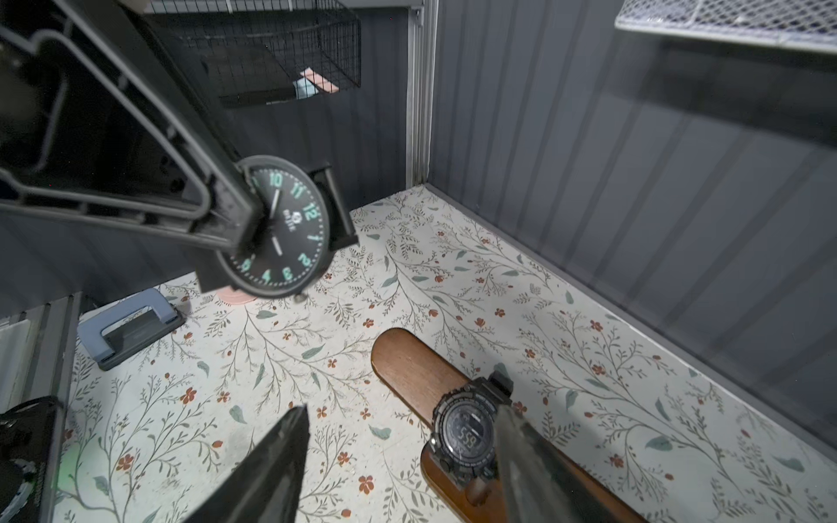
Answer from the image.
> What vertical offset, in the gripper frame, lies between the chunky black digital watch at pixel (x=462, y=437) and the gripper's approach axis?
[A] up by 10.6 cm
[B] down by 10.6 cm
B
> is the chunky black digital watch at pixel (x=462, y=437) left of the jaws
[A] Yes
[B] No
B
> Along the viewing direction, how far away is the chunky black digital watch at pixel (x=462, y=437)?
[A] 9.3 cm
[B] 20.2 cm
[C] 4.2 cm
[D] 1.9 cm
B
